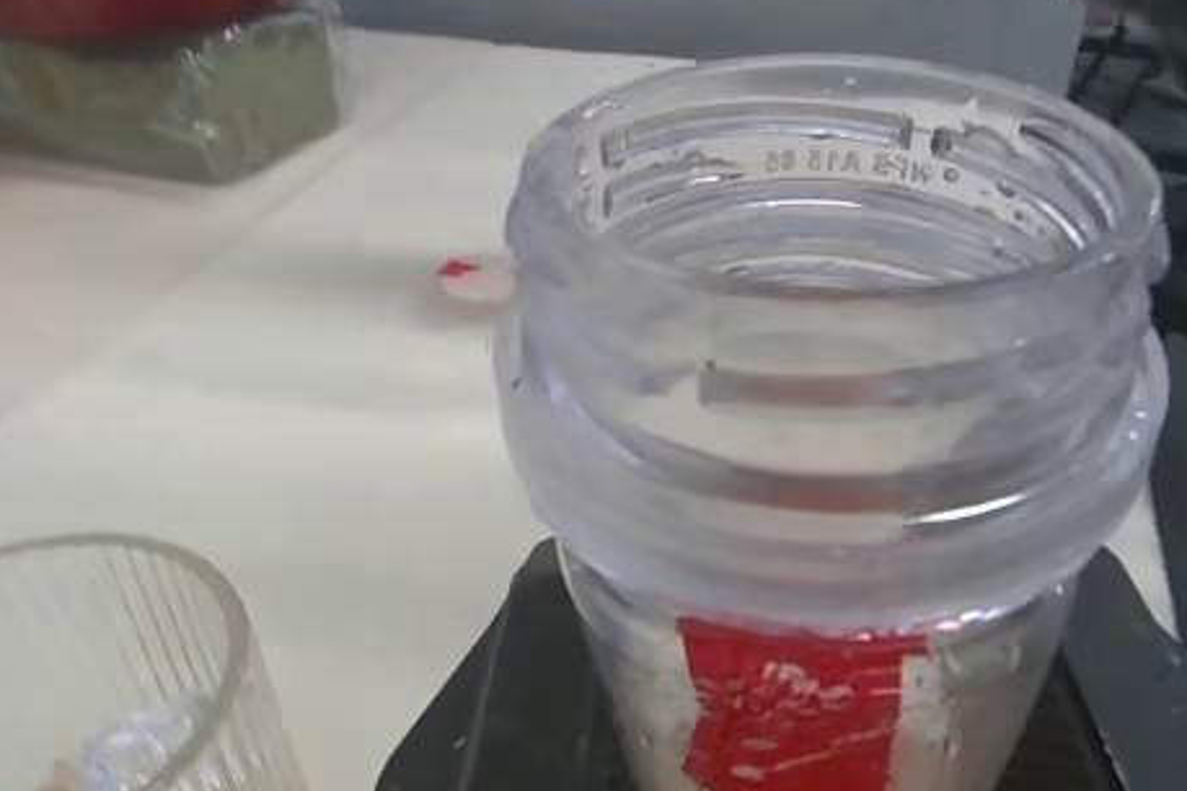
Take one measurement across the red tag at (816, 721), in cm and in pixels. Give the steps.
Actual size: about 1.1 cm
Edges: (701, 713), (897, 727)
Apparent size = sqrt((897 - 701)^2 + (727 - 713)^2) = 196 px
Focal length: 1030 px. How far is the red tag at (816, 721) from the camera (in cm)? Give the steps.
Depth = focal length * actual size / apparent size = 1030 * 1.1 / 196 = 5.8 cm
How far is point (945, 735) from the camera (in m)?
0.061
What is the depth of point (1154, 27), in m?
0.276
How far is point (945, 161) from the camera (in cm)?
7.0
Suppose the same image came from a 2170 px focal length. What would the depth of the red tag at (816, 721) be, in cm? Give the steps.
Depth = focal length * actual size / apparent size = 2170 * 1.1 / 196 = 12.2 cm
